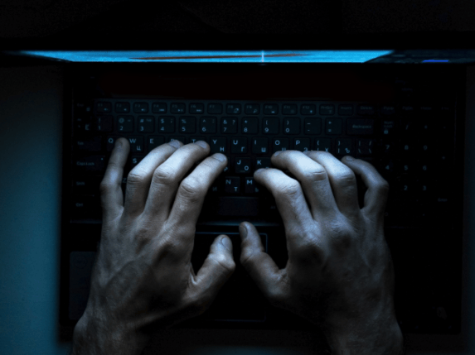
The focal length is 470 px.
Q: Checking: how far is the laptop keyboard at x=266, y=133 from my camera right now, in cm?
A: around 37.0 cm
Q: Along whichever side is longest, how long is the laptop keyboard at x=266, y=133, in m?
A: around 0.299 m
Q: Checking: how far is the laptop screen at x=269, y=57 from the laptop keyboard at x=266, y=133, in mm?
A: around 58 mm
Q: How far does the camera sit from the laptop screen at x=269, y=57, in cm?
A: around 36.2 cm
